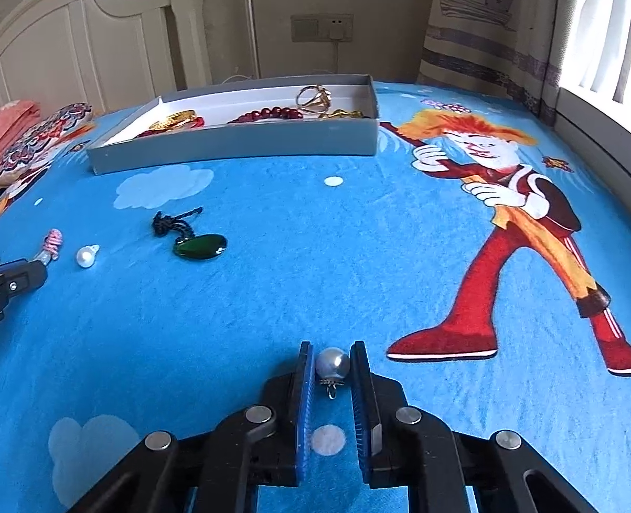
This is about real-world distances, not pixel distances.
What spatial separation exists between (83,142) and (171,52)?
65.2 cm

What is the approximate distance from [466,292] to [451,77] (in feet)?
1.900

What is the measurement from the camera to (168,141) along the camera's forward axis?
25.5 centimetres

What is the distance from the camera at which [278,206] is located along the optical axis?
0.686ft

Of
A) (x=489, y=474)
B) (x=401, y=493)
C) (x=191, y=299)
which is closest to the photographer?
(x=489, y=474)

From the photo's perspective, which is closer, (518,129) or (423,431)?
(423,431)

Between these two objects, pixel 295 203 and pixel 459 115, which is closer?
pixel 295 203

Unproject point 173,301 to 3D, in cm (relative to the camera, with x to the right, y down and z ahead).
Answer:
(-7.5, 2.3, 15.8)

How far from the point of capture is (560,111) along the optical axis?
308mm

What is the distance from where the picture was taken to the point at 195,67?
80.9 centimetres

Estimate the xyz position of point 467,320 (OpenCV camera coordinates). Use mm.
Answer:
(72, 30, 139)

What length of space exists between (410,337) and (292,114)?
0.257 meters

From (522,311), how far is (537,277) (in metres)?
0.032

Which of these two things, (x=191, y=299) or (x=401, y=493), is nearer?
(x=401, y=493)

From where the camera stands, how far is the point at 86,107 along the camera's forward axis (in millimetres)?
740

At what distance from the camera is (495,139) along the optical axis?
0.287m

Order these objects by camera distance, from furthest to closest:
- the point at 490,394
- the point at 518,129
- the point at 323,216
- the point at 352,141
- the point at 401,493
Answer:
the point at 518,129, the point at 352,141, the point at 323,216, the point at 490,394, the point at 401,493

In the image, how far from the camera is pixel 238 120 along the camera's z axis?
30.6 centimetres

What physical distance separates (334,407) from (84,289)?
0.557 feet

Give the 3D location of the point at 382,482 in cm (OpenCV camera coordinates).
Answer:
(1.5, 5.3, 6.2)

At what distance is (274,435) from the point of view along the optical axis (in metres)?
0.073

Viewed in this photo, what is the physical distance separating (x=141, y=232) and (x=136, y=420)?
0.440 ft

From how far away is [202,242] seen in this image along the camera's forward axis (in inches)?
7.15
